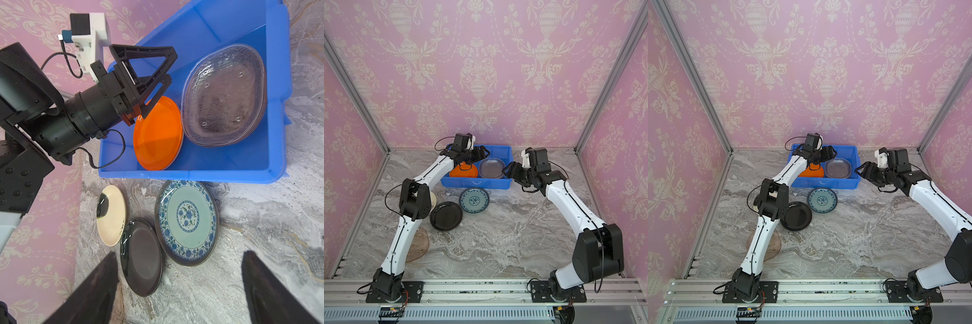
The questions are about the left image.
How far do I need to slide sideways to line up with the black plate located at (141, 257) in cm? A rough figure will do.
8 cm left, more or less.
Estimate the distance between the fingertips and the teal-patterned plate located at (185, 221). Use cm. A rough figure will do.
approx 26 cm
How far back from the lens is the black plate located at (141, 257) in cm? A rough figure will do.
Estimated at 41 cm.
